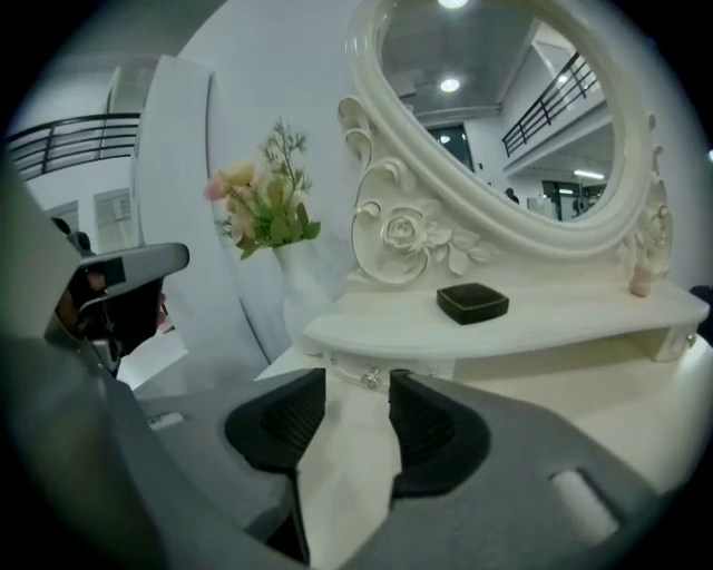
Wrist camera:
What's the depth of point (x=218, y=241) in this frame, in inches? Roughly 19.0 inches.
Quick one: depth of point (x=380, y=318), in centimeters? Roughly 20.2 centimeters.
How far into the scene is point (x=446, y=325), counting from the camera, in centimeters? Roughly 16.1 centimeters.
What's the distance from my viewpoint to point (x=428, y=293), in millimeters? Roughly 244 millimeters.
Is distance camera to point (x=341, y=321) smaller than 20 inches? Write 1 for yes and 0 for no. 1
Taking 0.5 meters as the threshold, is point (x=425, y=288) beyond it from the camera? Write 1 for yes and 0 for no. 0
